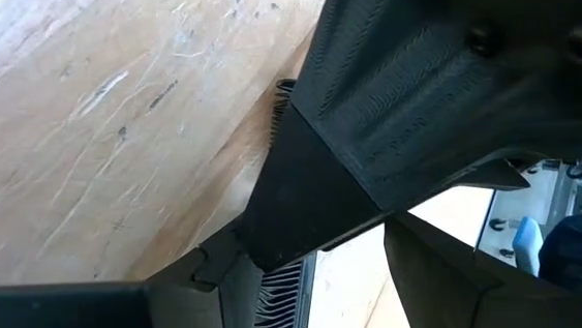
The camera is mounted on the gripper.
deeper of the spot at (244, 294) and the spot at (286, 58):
the spot at (286, 58)
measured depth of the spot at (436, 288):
73 millimeters
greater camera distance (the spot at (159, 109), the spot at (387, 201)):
the spot at (159, 109)
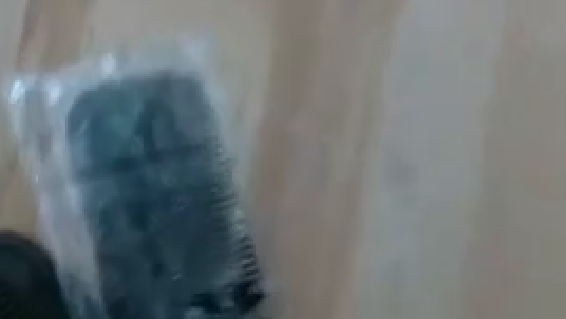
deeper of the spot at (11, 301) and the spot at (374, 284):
the spot at (374, 284)
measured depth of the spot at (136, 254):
118 millimeters
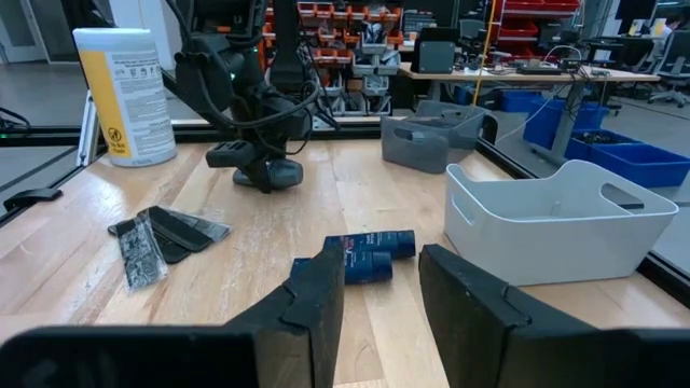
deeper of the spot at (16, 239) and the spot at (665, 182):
the spot at (665, 182)
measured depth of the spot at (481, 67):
2309 millimeters
